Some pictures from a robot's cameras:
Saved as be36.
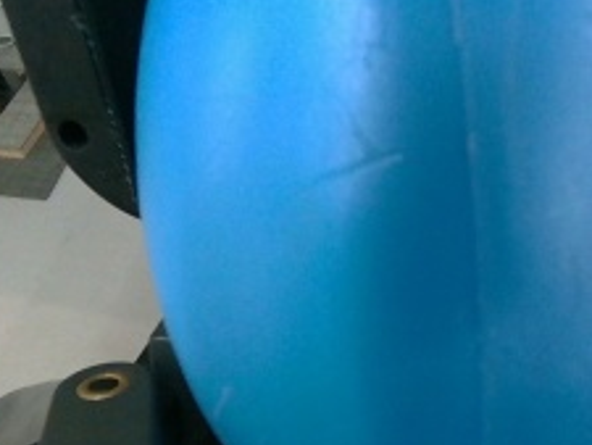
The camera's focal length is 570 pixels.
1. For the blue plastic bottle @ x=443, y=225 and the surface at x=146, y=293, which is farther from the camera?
surface at x=146, y=293
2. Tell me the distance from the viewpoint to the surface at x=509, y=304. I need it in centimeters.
5.0
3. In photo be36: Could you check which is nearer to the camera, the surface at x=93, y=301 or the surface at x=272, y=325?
surface at x=272, y=325
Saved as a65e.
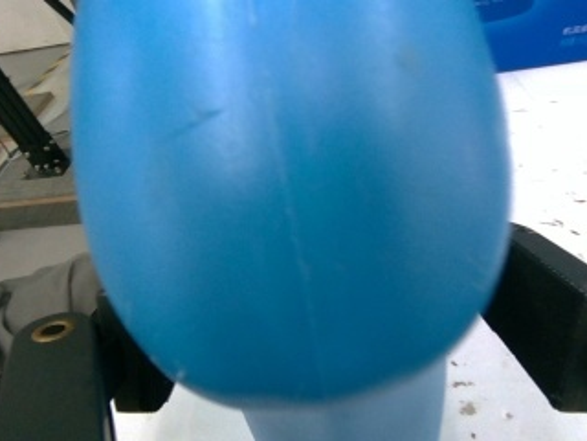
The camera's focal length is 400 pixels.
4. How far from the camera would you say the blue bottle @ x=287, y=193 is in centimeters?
4.5
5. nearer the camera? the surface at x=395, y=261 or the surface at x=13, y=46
surface at x=395, y=261
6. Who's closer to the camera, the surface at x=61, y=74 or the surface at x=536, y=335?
surface at x=536, y=335
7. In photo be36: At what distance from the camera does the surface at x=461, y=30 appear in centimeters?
4.7
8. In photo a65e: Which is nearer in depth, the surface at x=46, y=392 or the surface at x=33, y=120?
surface at x=46, y=392
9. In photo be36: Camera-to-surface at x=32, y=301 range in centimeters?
117.2
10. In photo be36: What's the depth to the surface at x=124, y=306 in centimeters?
114.7
